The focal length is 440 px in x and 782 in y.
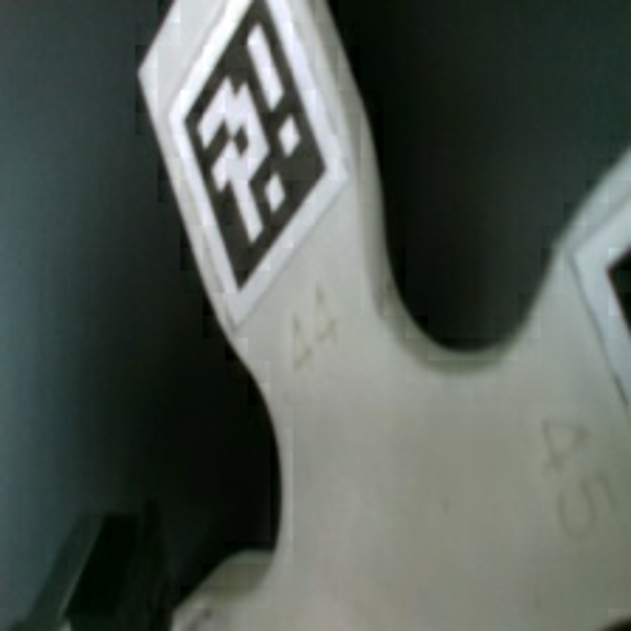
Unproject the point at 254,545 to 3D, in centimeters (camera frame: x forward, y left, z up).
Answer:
(10.6, 1.5, -3.1)

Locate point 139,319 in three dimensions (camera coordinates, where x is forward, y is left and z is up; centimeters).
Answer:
(9.7, 3.9, -0.1)

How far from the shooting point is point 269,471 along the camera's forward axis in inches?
4.10

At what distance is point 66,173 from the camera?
9.3 centimetres

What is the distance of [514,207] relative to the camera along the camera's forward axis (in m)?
0.10

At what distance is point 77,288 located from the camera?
0.313 feet

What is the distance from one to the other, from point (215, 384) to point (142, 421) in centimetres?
1.7

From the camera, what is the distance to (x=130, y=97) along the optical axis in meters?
0.09

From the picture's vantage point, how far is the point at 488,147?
9.7 cm

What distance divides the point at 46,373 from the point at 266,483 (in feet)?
0.16

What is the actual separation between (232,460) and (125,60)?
0.05 metres

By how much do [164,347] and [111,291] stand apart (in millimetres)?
13

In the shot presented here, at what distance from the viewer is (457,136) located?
9.7 cm

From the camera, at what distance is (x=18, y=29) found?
0.09m

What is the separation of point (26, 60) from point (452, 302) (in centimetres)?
9.4

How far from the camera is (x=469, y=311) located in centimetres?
10.0

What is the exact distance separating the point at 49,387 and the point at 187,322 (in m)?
0.03

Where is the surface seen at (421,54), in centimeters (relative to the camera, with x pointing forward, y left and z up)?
(9.4, -2.1, 3.0)
